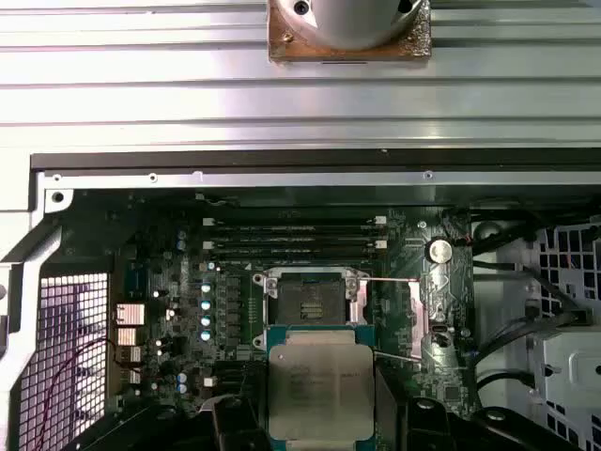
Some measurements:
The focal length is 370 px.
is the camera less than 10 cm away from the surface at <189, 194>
no
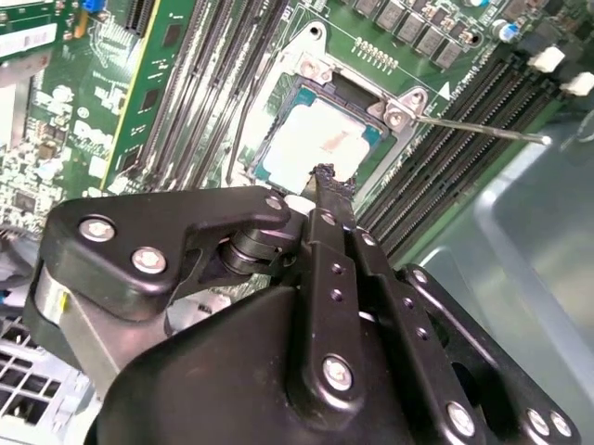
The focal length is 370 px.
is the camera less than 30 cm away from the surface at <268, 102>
yes
